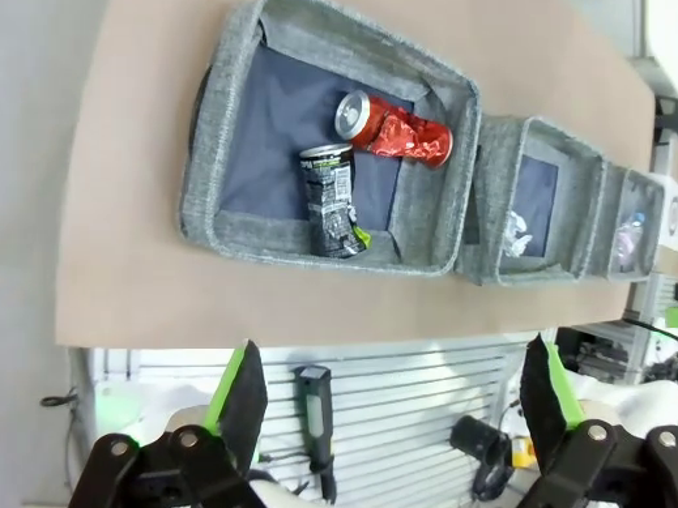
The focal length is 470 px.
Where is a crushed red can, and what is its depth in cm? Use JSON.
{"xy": [380, 128], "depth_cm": 45.9}
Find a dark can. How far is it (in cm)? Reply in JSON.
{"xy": [328, 170], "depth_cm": 44.5}
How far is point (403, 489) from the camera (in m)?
0.882
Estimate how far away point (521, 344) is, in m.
1.055
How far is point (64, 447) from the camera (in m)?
1.077
